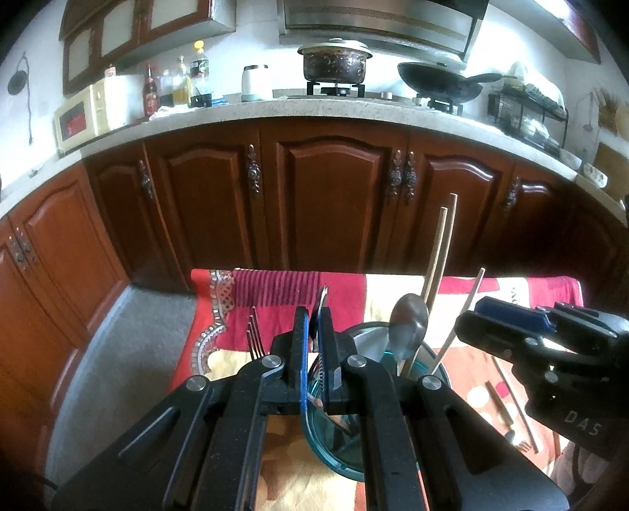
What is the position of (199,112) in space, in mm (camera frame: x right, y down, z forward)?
(-301, -393, 523)

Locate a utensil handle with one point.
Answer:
(321, 303)

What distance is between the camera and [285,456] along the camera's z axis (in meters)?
0.200

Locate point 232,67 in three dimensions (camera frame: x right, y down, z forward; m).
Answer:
(-0.379, -0.918, 0.856)

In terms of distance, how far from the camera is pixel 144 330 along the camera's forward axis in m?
0.875

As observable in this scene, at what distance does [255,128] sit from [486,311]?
63.7 cm

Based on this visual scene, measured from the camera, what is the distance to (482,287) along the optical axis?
336mm

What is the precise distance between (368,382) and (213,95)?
1.018 metres

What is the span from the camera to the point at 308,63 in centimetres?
60.6

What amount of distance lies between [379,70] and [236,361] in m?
1.216

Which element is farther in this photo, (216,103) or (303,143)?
(216,103)

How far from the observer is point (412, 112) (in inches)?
19.30

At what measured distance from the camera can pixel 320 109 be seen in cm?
51.5

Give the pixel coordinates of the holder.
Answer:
(442, 368)

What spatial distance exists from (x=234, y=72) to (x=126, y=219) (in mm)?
835

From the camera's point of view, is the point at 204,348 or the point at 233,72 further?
the point at 233,72

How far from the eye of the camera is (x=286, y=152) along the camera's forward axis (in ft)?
1.998

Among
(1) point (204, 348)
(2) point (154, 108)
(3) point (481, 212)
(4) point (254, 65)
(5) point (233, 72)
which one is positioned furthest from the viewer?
(5) point (233, 72)

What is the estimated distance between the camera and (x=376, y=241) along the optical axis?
76.7 cm
